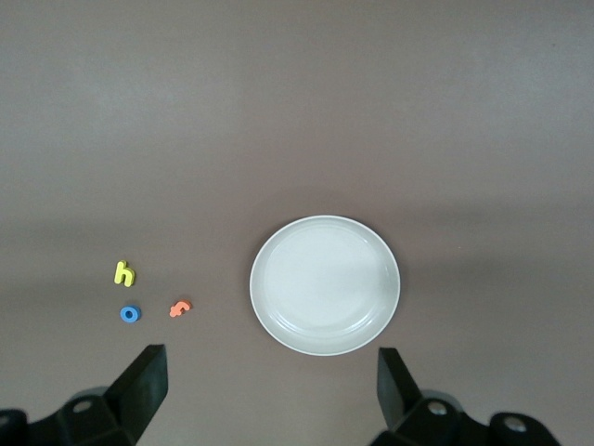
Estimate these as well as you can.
distance camera to the beige plate seen at (x=325, y=284) - 496 millimetres
camera depth of the surface at (x=4, y=161) - 468 millimetres
the surface at (x=493, y=290) depth from viewpoint - 495 millimetres
viewer distance to the surface at (x=101, y=369) - 538 millimetres
the surface at (x=109, y=56) depth from viewpoint - 437 millimetres
sensor-to-surface at (x=170, y=97) distance - 447 millimetres
range to the surface at (x=482, y=17) - 418 millimetres
lens-to-surface at (x=490, y=64) distance - 430 millimetres
